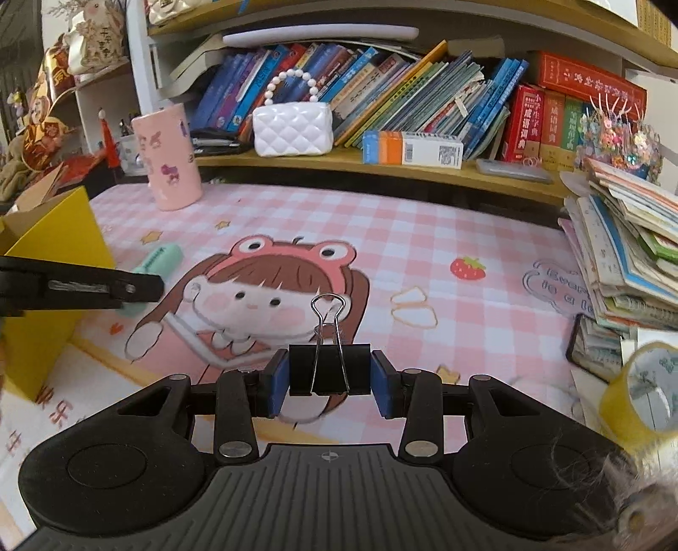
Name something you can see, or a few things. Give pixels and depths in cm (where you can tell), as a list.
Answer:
- yellow tape roll (640, 394)
- black binder clip (329, 373): 12.9 cm

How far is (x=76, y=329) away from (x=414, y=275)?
35.9cm

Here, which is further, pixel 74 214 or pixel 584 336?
pixel 74 214

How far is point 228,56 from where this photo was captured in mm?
456

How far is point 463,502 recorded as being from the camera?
41mm

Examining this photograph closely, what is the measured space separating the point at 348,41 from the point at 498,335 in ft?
1.476

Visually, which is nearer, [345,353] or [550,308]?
[345,353]

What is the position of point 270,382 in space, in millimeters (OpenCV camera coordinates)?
(-18, 32, 96)

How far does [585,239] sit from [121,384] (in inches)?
18.39

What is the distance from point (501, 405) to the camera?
2.97 inches

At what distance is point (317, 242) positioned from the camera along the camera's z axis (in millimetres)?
349

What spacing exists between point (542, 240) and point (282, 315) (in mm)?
331

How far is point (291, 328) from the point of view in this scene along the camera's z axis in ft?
0.833

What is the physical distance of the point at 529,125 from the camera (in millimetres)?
366

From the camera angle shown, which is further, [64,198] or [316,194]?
[316,194]

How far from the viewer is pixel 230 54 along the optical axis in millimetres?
456

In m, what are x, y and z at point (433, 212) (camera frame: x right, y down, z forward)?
(0.137, -0.091, 0.393)

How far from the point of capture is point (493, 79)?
0.354 meters
